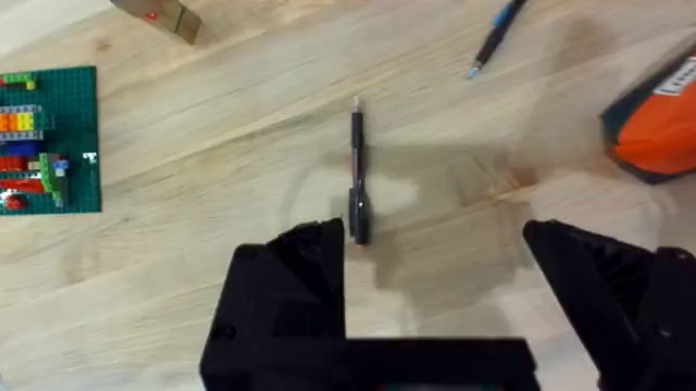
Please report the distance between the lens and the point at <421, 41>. 379 mm
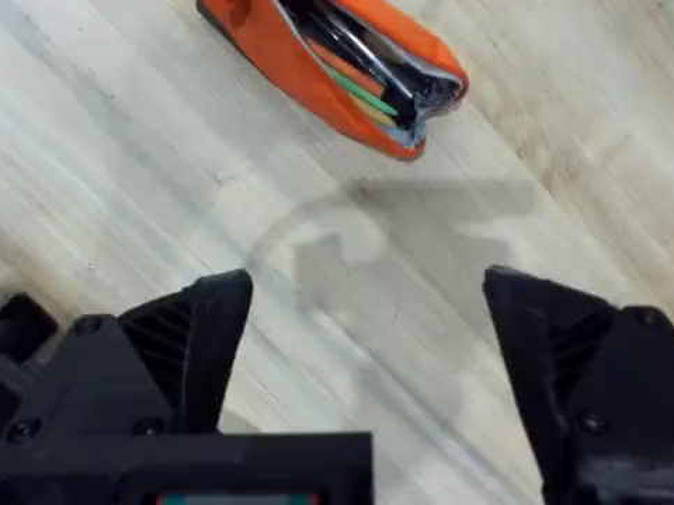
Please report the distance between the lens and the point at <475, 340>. 482 mm
